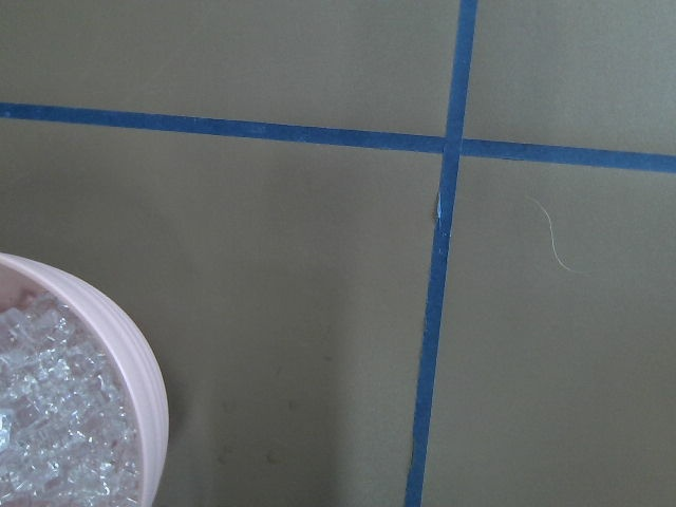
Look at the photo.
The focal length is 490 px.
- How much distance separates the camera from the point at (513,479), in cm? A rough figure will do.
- 30 cm
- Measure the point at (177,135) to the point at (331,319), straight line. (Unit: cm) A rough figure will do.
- 15 cm
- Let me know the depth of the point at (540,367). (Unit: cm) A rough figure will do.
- 30 cm
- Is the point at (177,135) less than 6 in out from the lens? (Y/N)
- N
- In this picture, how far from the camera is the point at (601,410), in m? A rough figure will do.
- 0.30 m
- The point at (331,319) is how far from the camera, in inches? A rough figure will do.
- 12 in
